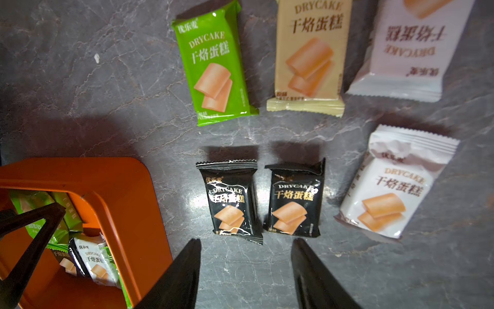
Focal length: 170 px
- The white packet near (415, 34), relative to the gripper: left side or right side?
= right
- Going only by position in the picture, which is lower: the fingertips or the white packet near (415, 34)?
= The fingertips.
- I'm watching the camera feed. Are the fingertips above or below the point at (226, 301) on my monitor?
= Above.
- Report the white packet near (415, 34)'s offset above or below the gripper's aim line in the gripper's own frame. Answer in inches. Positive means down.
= -3.9
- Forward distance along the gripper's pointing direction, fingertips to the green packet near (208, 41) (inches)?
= 3.1
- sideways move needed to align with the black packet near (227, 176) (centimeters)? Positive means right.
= -1.6
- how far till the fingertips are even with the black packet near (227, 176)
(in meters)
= 0.066
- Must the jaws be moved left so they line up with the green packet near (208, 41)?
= Yes.
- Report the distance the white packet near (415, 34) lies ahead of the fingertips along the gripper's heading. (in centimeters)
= 5.6
